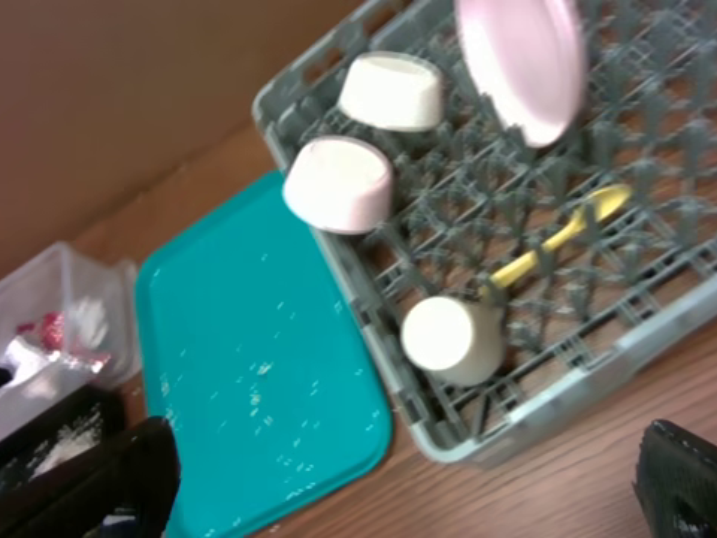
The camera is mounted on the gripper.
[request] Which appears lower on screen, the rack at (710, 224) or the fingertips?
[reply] In the image, the fingertips appear lower than the rack at (710, 224).
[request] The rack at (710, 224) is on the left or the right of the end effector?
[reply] I'd say right.
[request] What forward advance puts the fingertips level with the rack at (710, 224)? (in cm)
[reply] It's 33.9 centimetres.
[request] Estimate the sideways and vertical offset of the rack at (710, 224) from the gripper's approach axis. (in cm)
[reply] The gripper should go 27.1 centimetres to the right and 7.4 centimetres down.
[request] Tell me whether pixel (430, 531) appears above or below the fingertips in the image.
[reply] In the image, pixel (430, 531) is below the fingertips.
